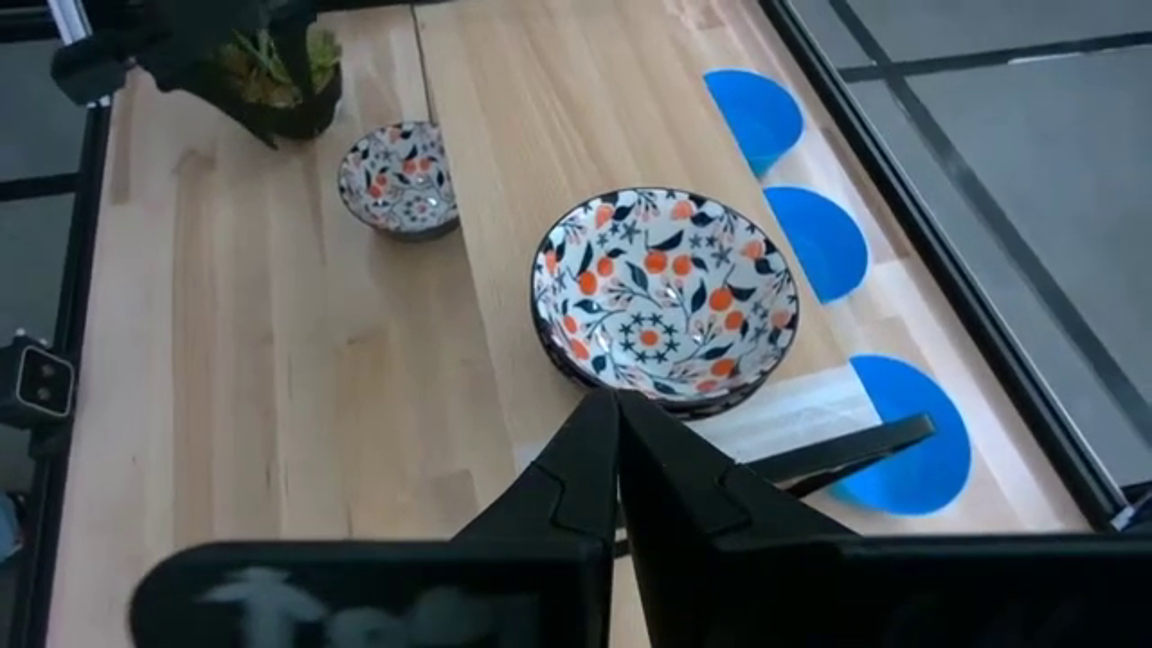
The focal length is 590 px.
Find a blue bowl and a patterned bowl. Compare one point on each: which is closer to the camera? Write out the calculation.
Blue bowl: at (758, 107), depth ≈ 59.2 cm
Patterned bowl: at (666, 306), depth ≈ 30.8 cm
Comparison: 30.8 < 59.2
Answer: patterned bowl
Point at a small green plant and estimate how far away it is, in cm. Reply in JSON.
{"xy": [249, 60], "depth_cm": 49.3}
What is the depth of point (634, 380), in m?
0.28
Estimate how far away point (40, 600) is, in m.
0.38
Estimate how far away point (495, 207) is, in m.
0.36
